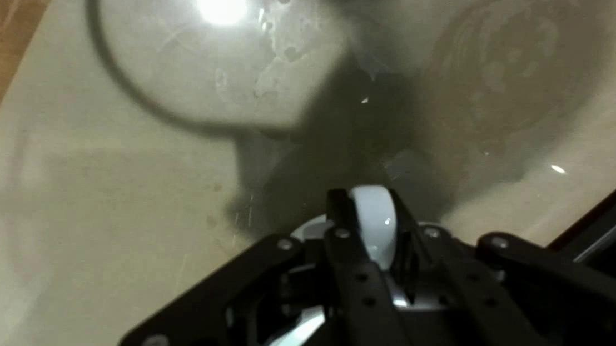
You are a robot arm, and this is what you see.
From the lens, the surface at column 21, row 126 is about 17.8 cm away.
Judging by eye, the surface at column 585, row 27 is 17.5 cm from the camera.
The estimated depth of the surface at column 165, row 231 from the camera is 20.7 cm.
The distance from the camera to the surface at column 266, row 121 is 18.5 cm.
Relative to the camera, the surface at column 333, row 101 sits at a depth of 18.3 cm.
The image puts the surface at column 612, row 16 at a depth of 17.4 cm.
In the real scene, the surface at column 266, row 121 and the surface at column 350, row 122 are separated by 3.8 cm, point to point.
